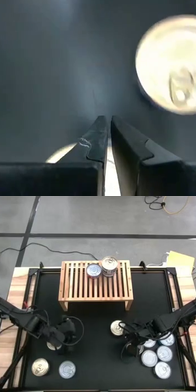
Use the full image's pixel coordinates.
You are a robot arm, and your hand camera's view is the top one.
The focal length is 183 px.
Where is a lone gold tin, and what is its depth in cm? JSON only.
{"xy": [187, 65], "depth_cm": 16.6}
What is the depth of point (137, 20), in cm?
22.2
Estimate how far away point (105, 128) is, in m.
0.086
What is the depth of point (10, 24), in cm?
24.5
